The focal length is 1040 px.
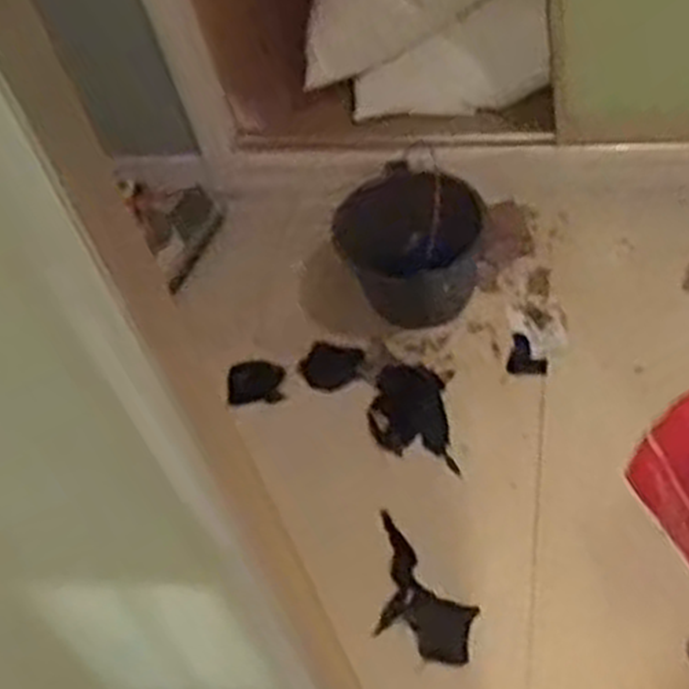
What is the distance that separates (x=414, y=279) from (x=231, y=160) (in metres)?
0.478

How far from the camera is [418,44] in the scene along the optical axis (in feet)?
6.493

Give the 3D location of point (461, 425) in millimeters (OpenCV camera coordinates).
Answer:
(197, 137, 1737)

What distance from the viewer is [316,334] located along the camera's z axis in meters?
1.919

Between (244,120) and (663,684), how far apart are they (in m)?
1.334

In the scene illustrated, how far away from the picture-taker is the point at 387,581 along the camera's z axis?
158.1 centimetres

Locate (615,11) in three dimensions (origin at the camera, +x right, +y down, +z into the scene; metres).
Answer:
(0.499, -0.612, 1.893)

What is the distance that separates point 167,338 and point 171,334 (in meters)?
0.011

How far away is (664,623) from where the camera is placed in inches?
54.76

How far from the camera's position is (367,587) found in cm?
157.6

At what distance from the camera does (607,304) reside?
1809mm

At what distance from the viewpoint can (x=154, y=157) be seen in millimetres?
2009

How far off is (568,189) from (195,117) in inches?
27.80

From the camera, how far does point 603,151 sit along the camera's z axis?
189.2 centimetres

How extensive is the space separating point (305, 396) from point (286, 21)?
0.786 meters

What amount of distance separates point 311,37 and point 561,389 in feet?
2.789

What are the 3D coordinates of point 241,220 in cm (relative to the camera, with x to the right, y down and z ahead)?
(-19.3, -24.1, 214.6)

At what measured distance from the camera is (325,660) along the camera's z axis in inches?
59.08
